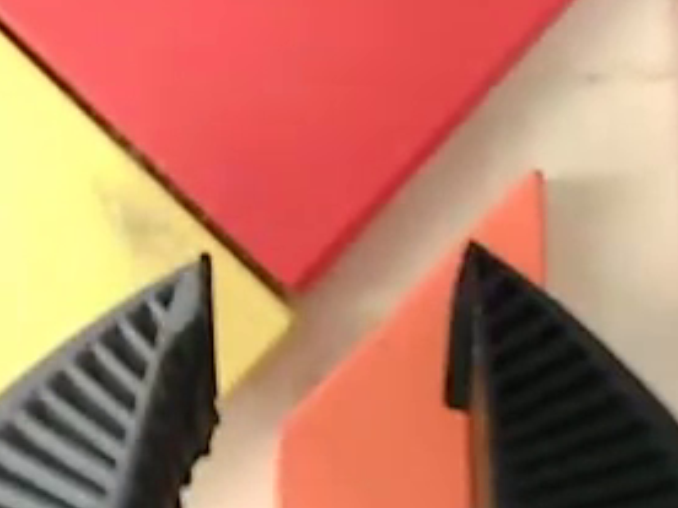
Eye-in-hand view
Measure how far the point at (266, 55) and the point at (477, 111) are from each other. Use centimeters. No need to be exact. Say it as you would aloud.
three centimetres
Determine the distance from the point at (126, 11) to the point at (413, 347). Use centimeters. No need to be exact. Say it as you would aloud.
six centimetres
how far away is the point at (126, 11) from the camera in this shot
Use centimeters. No need to be exact. Say it as you would aloud.
fifteen centimetres
is the point at (222, 50) closer than 20 centimetres to the camera
yes
How far does the point at (676, 337) sit from the point at (222, 50), in centimeters? No need to be exact. Say it as you would aloud.
seven centimetres
